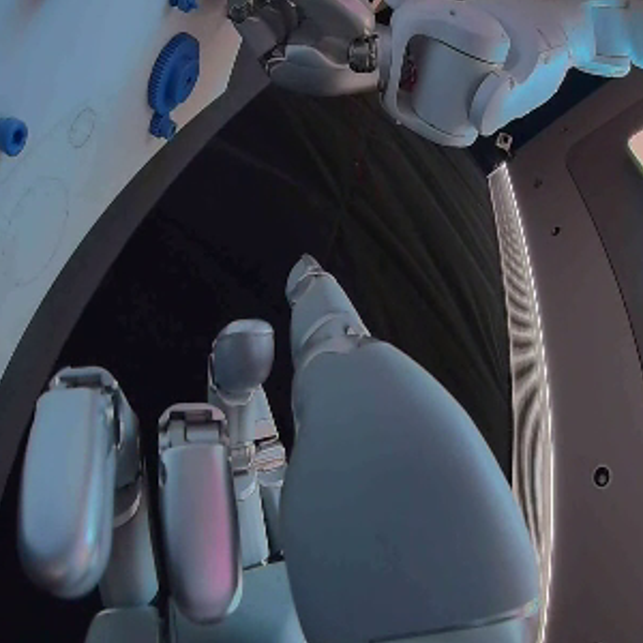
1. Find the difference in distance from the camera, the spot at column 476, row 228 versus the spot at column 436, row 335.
Roughly 72.8 cm.
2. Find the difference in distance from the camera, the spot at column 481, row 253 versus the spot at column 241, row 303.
Roughly 107.4 cm.
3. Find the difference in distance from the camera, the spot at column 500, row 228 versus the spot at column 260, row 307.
Roughly 150.7 cm.
